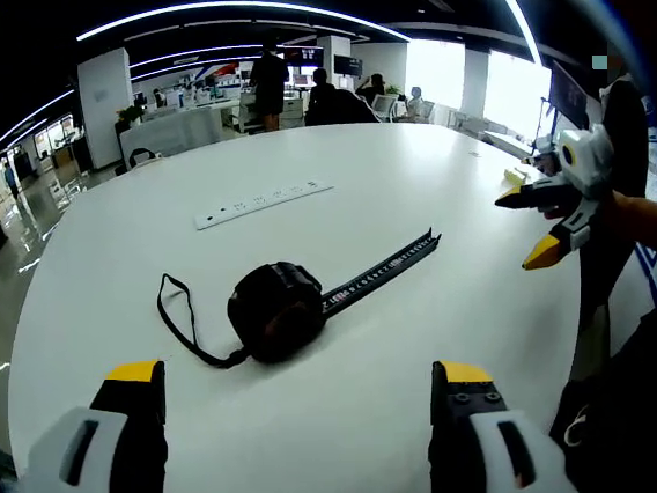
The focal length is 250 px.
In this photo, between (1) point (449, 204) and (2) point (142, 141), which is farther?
(2) point (142, 141)

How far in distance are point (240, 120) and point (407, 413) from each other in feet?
10.88

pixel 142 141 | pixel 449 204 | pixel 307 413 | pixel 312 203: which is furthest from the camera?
pixel 142 141

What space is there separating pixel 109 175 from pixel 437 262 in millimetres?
4787

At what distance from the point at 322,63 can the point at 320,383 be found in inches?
169.98

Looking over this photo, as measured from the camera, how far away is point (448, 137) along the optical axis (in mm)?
1304

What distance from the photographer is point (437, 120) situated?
16.298ft

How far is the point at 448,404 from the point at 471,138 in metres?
1.98

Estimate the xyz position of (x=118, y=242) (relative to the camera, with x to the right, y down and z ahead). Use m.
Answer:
(-0.398, -0.011, 0.338)

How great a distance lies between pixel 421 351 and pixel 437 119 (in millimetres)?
6277

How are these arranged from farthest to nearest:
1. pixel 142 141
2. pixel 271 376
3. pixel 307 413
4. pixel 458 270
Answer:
pixel 142 141, pixel 458 270, pixel 271 376, pixel 307 413

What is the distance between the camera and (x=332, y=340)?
0.24 meters

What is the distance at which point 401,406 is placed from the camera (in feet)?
0.60

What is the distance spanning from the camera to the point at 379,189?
1.757ft

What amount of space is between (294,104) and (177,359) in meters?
3.52

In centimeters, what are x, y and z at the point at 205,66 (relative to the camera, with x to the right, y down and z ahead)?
(-283.1, -438.0, 410.8)

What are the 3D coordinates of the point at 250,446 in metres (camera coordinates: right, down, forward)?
(-0.062, 0.169, 0.147)

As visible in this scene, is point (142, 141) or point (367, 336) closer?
point (367, 336)

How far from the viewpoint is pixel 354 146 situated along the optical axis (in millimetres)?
816

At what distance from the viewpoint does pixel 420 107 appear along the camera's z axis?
14.213 ft

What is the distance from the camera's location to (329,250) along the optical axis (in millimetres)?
354

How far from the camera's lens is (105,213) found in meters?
0.42

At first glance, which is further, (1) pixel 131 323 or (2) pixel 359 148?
(2) pixel 359 148
